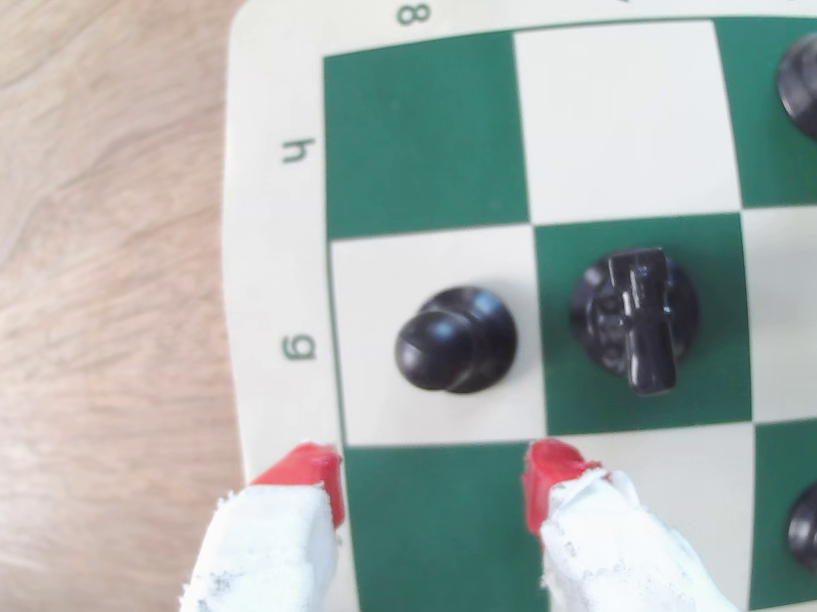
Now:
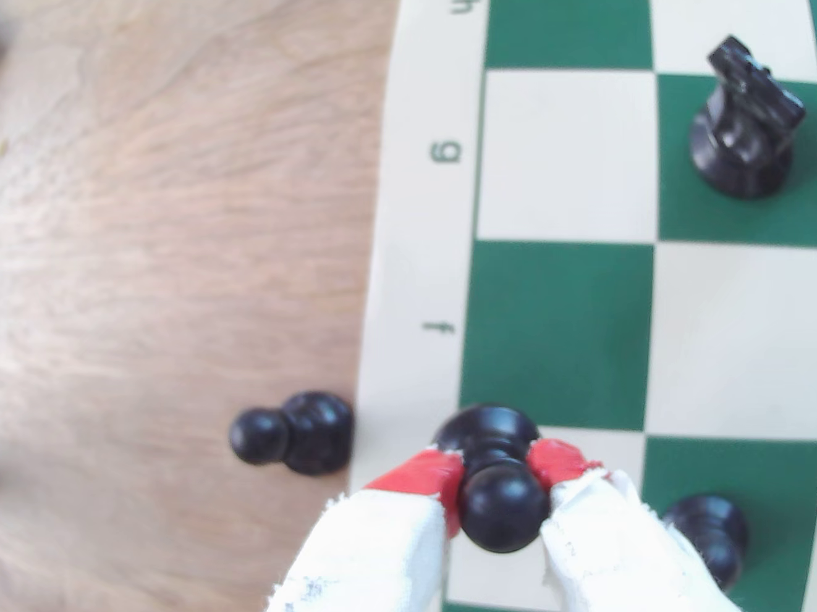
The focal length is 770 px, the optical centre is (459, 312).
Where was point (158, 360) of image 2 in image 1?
[70, 557]
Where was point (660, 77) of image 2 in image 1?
[538, 230]
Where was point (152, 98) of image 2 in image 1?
out of view
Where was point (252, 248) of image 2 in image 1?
[126, 452]
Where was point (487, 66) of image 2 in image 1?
[331, 235]
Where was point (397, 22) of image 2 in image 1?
[225, 177]
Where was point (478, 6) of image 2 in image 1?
[312, 150]
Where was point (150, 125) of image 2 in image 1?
[1, 307]
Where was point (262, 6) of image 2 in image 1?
[83, 159]
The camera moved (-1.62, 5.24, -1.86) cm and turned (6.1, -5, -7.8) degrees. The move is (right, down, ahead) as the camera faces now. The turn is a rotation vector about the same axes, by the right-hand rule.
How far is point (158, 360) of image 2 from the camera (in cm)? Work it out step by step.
Match in image 1: (70, 557)
Lens distortion: too large to triangulate
Depth by eye ≈ 17.5 cm
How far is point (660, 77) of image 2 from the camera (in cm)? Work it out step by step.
Match in image 1: (538, 230)
Lens distortion: too large to triangulate
Depth by eye ≈ 15.0 cm
